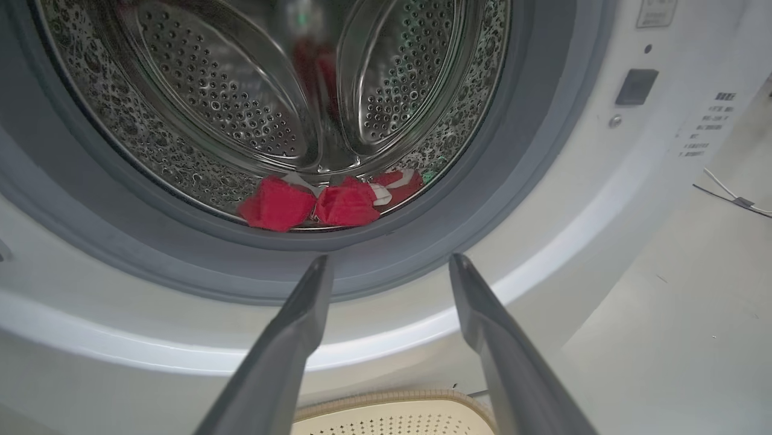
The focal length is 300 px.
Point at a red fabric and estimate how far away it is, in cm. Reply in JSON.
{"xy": [277, 209], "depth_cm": 23.9}
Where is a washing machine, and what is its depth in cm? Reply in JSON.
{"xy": [556, 106], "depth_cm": 16.0}
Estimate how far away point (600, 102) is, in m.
0.167
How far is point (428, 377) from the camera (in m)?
0.323
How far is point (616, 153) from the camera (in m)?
0.192
